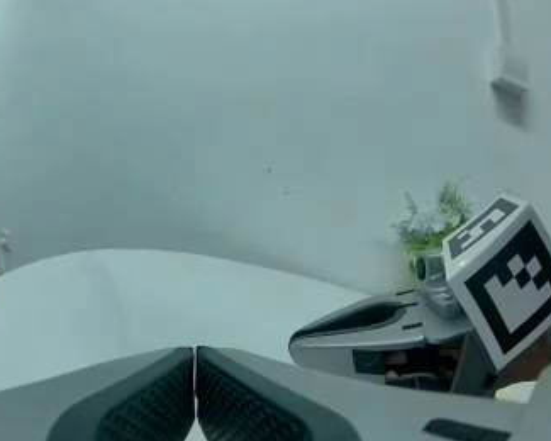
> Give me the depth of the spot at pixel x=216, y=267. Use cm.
54.1 centimetres
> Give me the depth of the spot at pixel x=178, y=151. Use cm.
65.8 centimetres
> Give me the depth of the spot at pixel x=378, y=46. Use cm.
55.8 centimetres
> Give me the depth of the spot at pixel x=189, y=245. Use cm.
68.2 centimetres
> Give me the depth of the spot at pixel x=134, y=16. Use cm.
62.1 centimetres
